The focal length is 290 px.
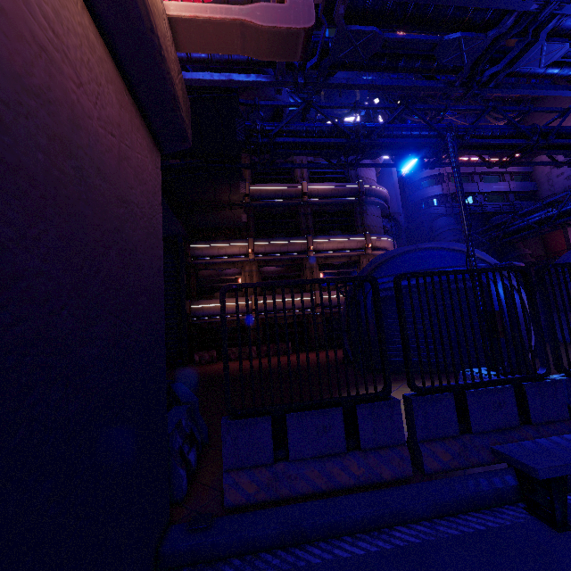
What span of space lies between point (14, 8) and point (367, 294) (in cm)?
1155

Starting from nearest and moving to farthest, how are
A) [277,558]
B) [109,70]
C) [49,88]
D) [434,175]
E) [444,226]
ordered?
[49,88]
[109,70]
[277,558]
[444,226]
[434,175]

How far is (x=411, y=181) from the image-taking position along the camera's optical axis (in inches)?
1662

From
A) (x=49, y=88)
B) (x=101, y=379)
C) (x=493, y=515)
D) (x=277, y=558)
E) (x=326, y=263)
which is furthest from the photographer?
(x=326, y=263)

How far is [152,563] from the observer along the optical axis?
2734 millimetres

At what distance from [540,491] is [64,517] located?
4832 mm

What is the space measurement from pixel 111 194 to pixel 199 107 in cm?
974

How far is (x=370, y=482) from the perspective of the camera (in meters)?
3.78

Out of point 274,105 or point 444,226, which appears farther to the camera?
point 444,226

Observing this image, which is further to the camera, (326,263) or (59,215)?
(326,263)

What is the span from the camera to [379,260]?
492 inches

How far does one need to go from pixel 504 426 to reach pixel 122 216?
222 inches

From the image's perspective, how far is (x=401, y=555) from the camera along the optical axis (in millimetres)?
2760

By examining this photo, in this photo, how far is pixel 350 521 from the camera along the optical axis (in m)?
3.15

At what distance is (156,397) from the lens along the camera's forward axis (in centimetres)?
317

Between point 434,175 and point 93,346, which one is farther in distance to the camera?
point 434,175

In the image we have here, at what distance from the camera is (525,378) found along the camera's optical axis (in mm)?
4430

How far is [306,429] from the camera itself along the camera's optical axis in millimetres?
3844

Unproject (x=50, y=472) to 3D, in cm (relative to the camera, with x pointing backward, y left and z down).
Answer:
(-148, 122, 97)

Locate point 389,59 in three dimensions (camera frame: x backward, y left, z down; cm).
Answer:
(-755, -275, -598)

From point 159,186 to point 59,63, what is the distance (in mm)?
2057

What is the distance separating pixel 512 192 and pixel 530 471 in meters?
50.8

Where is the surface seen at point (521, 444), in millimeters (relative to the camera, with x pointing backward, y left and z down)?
(-3383, -2796, 1887)
